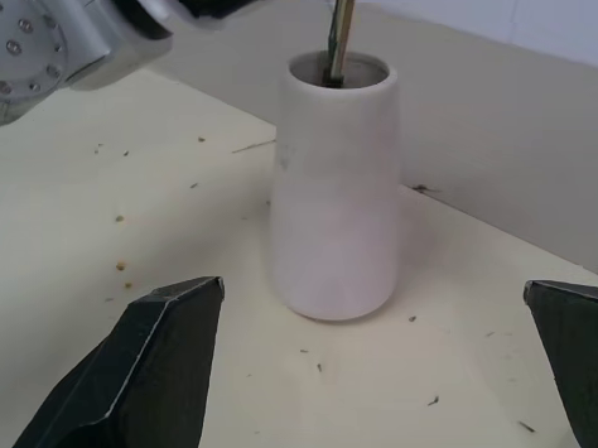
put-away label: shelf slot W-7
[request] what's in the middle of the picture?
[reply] a pale, vase-like container
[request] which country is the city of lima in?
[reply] peru
[request] Can you tell if the tall vase at [334, 187] is closer to the camera than pixel [133, 370]?
[reply] no
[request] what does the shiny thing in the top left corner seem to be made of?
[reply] it looks like it's made of metal.
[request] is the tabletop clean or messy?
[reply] it's messy, with little crumbs and dark bits scattered over it.
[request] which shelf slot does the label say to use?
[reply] the label says slot W-7.
